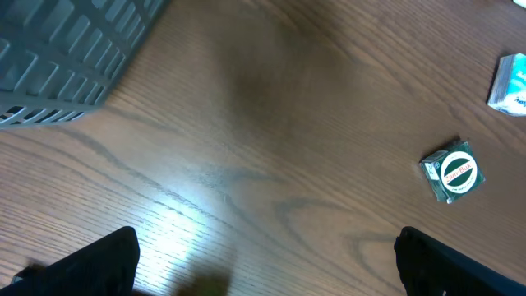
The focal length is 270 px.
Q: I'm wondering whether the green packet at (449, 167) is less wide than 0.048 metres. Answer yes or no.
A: no
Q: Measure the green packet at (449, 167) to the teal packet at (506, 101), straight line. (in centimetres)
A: It's about 12.1 centimetres.
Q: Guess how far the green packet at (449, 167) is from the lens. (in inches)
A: About 13.8 inches from the camera.
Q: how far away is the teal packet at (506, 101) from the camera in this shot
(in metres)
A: The teal packet at (506, 101) sits about 0.357 metres away.
